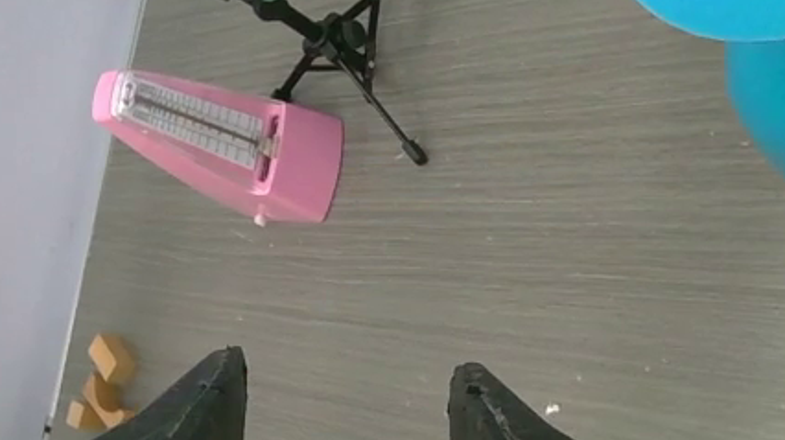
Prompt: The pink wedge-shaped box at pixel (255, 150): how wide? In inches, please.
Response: The span of the pink wedge-shaped box at pixel (255, 150) from edge to edge is 3.4 inches.

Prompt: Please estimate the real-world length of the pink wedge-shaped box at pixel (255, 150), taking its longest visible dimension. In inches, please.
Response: The span of the pink wedge-shaped box at pixel (255, 150) along its longest direction is 7.9 inches.

